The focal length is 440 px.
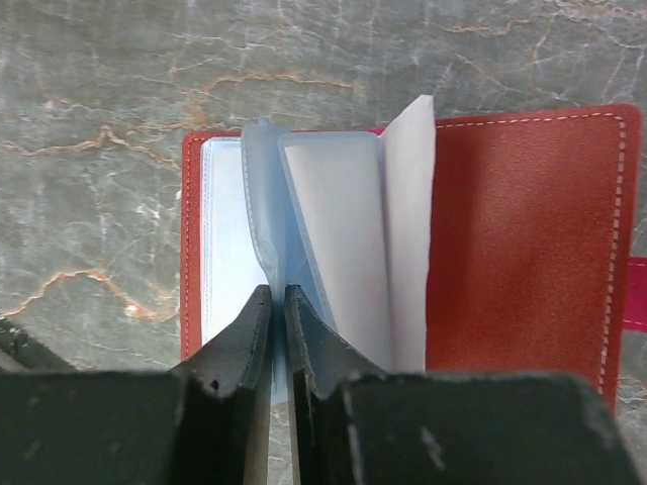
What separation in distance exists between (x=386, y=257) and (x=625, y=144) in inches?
3.03

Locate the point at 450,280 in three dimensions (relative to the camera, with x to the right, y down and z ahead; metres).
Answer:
(0.042, 0.013, 0.150)

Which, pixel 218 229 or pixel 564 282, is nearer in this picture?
pixel 564 282

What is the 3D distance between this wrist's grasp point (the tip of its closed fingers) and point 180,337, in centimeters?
7.0

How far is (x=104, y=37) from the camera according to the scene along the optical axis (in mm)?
188

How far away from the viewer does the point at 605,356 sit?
14.1 centimetres

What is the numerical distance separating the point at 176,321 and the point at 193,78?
0.350 feet

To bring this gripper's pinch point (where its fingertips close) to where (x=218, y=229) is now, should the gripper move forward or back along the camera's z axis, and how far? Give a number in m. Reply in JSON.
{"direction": "forward", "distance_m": 0.025}

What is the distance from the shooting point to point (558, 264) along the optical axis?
0.466 ft

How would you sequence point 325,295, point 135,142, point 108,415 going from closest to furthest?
point 108,415 → point 325,295 → point 135,142

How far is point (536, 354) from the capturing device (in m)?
0.146

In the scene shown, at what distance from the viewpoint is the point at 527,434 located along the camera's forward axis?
0.105ft

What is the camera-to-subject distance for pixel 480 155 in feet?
0.479

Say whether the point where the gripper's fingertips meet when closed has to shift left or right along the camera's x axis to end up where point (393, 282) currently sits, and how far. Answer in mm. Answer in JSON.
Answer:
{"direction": "right", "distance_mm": 37}

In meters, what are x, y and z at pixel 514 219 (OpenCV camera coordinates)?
(0.060, -0.007, 0.145)

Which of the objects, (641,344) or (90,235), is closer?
(641,344)

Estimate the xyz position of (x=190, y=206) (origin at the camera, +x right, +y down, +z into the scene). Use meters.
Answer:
(-0.057, -0.015, 0.182)

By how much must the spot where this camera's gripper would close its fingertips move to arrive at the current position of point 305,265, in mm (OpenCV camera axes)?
(9, -11, -13)

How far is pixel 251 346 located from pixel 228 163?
0.099m

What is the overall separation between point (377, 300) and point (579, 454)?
4.14 inches

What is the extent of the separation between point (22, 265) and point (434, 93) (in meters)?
0.207

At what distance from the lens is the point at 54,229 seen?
20.0 centimetres

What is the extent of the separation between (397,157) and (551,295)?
65 mm

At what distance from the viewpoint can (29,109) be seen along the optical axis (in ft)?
0.649

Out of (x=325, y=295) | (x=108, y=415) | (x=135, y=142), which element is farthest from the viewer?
(x=135, y=142)

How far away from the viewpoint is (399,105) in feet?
0.548

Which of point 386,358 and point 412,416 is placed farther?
point 386,358
